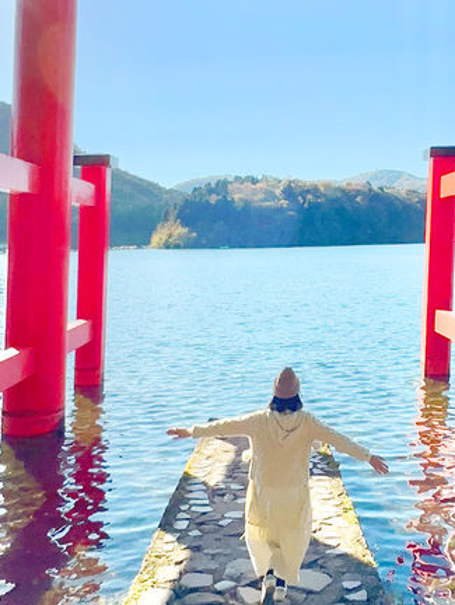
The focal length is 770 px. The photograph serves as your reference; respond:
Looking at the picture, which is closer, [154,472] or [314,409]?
[154,472]

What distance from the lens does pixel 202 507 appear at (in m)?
7.67

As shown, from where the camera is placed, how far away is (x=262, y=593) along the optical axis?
5.59 metres

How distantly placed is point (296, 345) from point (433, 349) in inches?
321

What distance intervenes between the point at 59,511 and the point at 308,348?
1410cm

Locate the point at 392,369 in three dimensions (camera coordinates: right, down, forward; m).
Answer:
(3.78, 1.49, 17.57)

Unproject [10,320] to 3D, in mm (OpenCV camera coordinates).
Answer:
(-2804, 203, 10193)

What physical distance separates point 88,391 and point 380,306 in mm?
23282

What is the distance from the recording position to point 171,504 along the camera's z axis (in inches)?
305

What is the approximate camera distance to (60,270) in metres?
10.3

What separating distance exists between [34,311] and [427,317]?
7.36 metres

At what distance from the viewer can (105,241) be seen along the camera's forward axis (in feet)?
43.5

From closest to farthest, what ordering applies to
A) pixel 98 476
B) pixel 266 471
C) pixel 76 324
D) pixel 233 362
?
pixel 266 471, pixel 98 476, pixel 76 324, pixel 233 362

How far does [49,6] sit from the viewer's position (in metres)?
9.83

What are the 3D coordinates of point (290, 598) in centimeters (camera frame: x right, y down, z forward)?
(45, 205, 561)

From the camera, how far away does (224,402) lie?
14.4m

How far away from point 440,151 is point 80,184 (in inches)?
250

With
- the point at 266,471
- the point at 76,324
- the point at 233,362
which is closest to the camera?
the point at 266,471

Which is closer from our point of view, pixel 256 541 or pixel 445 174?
pixel 256 541

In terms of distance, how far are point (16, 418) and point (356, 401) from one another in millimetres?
6384

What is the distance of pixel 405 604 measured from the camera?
19.6 feet

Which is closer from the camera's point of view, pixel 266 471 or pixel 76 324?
pixel 266 471

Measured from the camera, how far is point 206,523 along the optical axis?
23.8 feet
